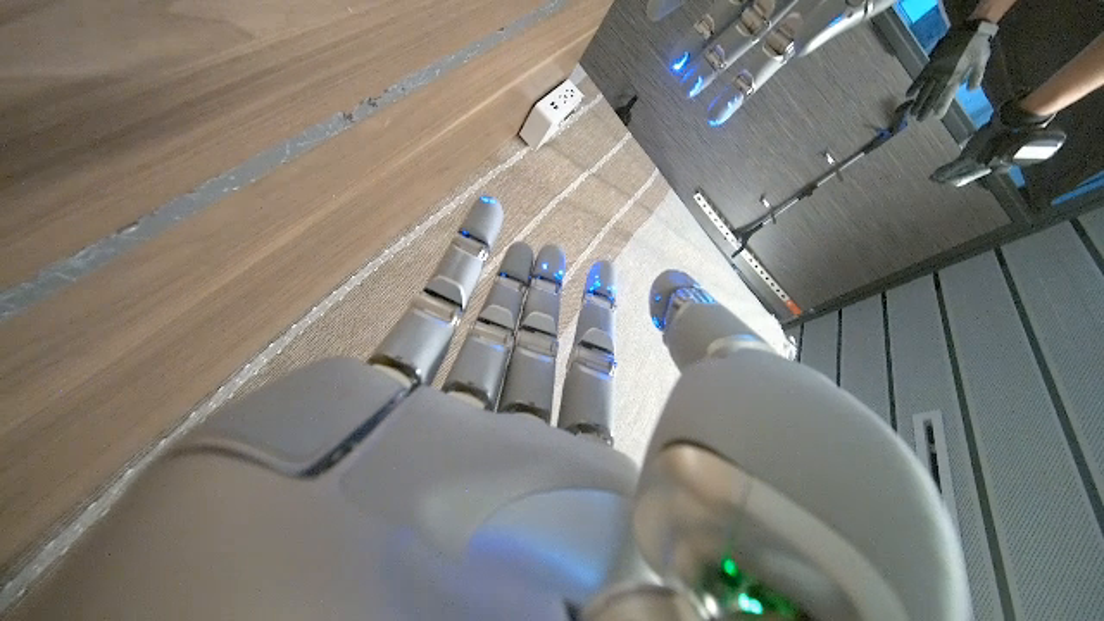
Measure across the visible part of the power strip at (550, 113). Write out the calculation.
Physical span ≈ 15.5 cm
Opposite edges: (523, 141), (577, 87)
Span in the image = √((577 − 523)² + (141 − 87)²) = 76 px
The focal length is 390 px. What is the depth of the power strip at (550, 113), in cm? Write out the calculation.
Depth = focal length × physical span ÷ span in the image = 390 × 15.5 ÷ 76 = 79.5 cm
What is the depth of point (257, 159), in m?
0.235
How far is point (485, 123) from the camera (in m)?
0.550
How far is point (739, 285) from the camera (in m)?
1.019
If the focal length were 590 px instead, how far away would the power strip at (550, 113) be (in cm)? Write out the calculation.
Depth = focal length × physical span ÷ span in the image = 590 × 15.5 ÷ 76 = 120.3 cm
